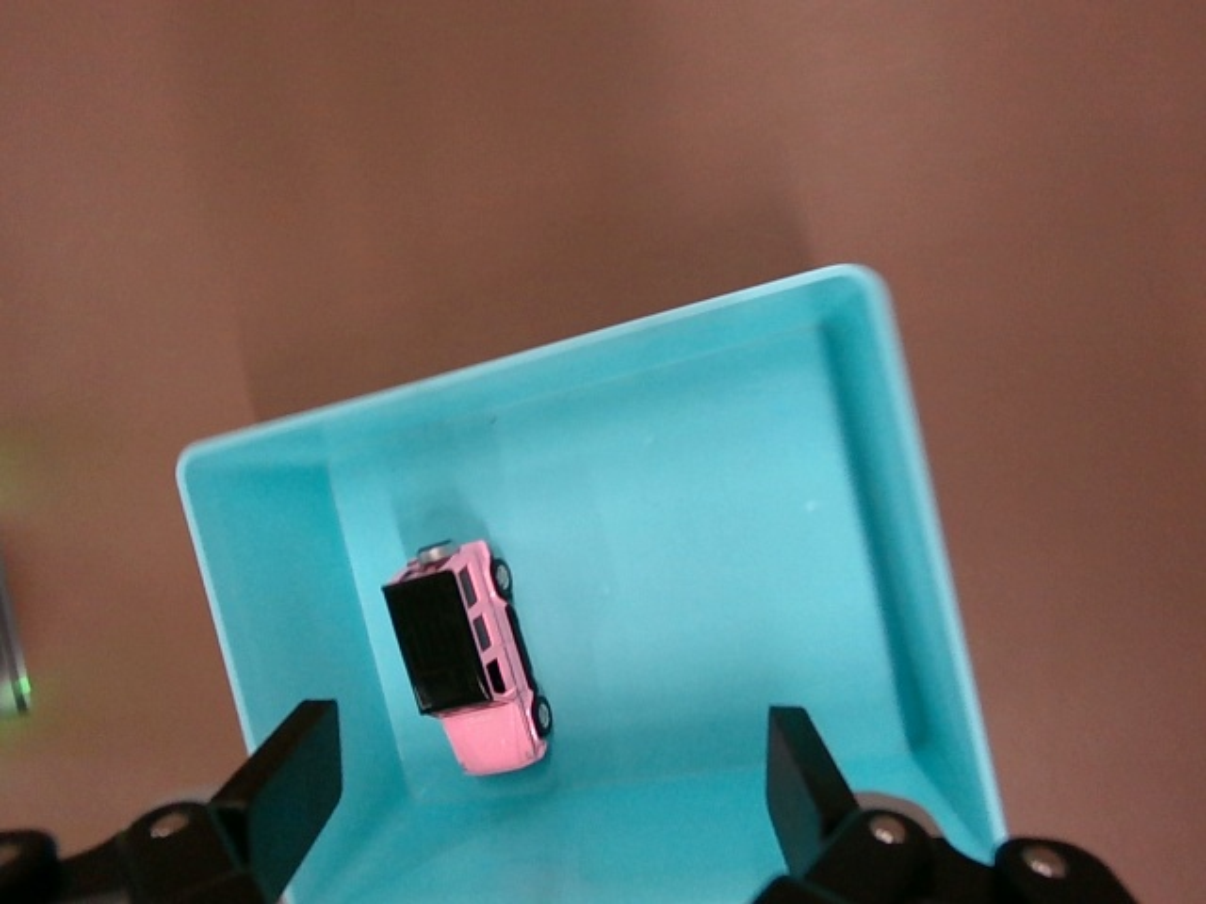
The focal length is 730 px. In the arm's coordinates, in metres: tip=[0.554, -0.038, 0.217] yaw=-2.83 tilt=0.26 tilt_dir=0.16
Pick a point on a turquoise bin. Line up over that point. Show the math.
Turquoise bin: pixel (698, 481)
Where the gripper would land: (690, 538)
Error right in the image ~ 0.004 m
Error up in the image ~ 0.029 m
Image right, in the arm's axes = (cos(yaw), sin(yaw)) = (cos(-2.83), sin(-2.83)) = (-0.952, -0.307)
Image up, in the arm's axes = (-sin(yaw), cos(yaw)) = (0.307, -0.952)
Move = error right * image right + error up * image up = 0.004 * (-0.952, -0.307) + 0.029 * (0.307, -0.952) = (0.005, -0.029) m
Goal = tip + move = (0.554, -0.038) + (0.005, -0.029) = (0.559, -0.067) m
Length of the move = sqrt(0.005**2 + (-0.029)**2) = 0.029 m
Already lined up (within 0.02 m)? 0.029 >= 0.02, so no
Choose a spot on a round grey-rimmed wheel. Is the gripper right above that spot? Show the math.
Round grey-rimmed wheel: pixel (541, 710)
Where the gripper would land: (690, 538)
Error right in the image ~ -0.074 m
Error up in the image ~ -0.091 m
Image right, in the arm's axes = (cos(yaw), sin(yaw)) = (cos(-2.83), sin(-2.83)) = (-0.952, -0.307)
Image up, in the arm's axes = (-sin(yaw), cos(yaw)) = (0.307, -0.952)
Move = error right * image right + error up * image up = -0.074 * (-0.952, -0.307) + (-0.091) * (0.307, -0.952) = (0.043, 0.109) m
Goal = tip + move = (0.554, -0.038) + (0.043, 0.109) = (0.597, 0.071) m
Length of the move = sqrt(0.043**2 + 0.109**2) = 0.117 m
Lined up (within 0.02 m)? 0.117 >= 0.02, so no
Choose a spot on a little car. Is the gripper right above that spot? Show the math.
Little car: pixel (455, 616)
Where the gripper would land: (690, 538)
Error right in the image ~ -0.099 m
Error up in the image ~ -0.028 m
Image right, in the arm's axes = (cos(yaw), sin(yaw)) = (cos(-2.83), sin(-2.83)) = (-0.952, -0.307)
Image up, in the arm's axes = (-sin(yaw), cos(yaw)) = (0.307, -0.952)
Move = error right * image right + error up * image up = -0.099 * (-0.952, -0.307) + (-0.028) * (0.307, -0.952) = (0.086, 0.057) m
Goal = tip + move = (0.554, -0.038) + (0.086, 0.057) = (0.640, 0.019) m
Length of the move = sqrt(0.086**2 + 0.057**2) = 0.103 m
Lined up (within 0.02 m)? 0.103 >= 0.02, so no
